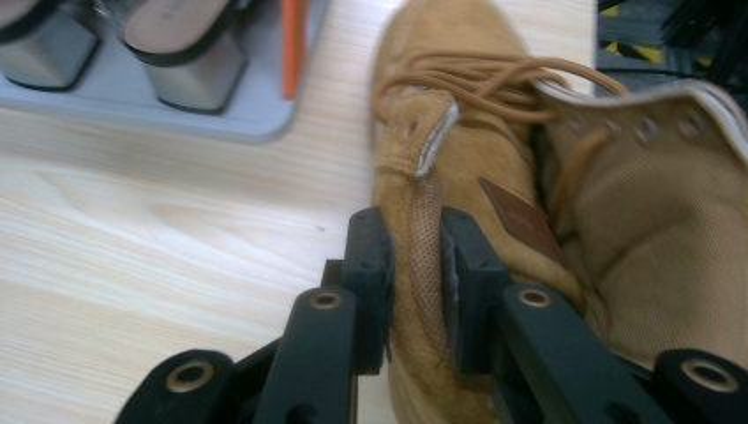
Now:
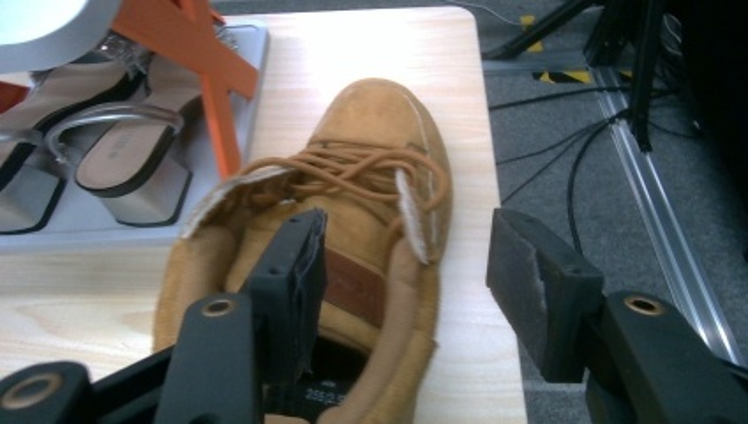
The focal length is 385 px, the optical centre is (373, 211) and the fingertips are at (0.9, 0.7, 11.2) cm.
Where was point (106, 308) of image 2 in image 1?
[136, 193]
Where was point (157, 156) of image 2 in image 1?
[217, 29]
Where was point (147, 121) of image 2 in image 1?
out of view
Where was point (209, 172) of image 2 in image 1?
[267, 63]
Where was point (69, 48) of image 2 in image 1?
out of view
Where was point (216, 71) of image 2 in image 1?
out of view
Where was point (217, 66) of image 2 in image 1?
out of view
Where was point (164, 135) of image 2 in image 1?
[228, 4]
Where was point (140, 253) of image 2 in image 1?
[179, 140]
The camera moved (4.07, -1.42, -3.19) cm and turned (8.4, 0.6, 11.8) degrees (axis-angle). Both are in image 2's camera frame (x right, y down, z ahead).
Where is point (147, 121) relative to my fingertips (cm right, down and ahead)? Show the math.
In image 1: out of view, so can't triangulate
Estimated depth ≈ 27.9 cm
Right of the camera = (x - centre x) * depth / focal length = (147 - 373) * 27.9 / 385 = -16.4 cm
Down from the camera = (y - centre y) * depth / focal length = (121 - 211) * 27.9 / 385 = -6.5 cm
Offset = (right, down, depth) - fingertips = (-16.4, -6.5, 27.9) - (0.9, 0.7, 11.2) = (-17.3, -7.2, 16.7) cm
Would closing now pinch that exact spot? no
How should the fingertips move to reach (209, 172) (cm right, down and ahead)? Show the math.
In image 1: (267, 63)
Lens distortion: small
Without the rotation = (267, 63) rotated by (-8.4, -0.6, -11.8) degrees = (246, 148)
Disparity in x = 246 - 209 = 37 px
Pixels from centre = 246 - 373 = -127 px
Depth = (focal length * move right - pixels from centre * move ahead) / disparity = (385 * 4.07 - (-127) * (-3.19)) / 37 = (1566.95 - 405.13) / 37 = 1161.82 / 37 = 31.4 cm
Right of the camera = (x - centre x) * depth / focal length = (209 - 373) * 31.4 / 385 = -13.4 cm
Down from the camera = (y - centre y) * depth / focal length = (172 - 211) * 31.4 / 385 = -3.2 cm
Offset = (right, down, depth) - fingertips = (-13.4, -3.2, 31.4) - (0.9, 0.7, 11.2) = (-14.3, -3.9, 20.2) cm
Would closing now pinch that exact spot? no
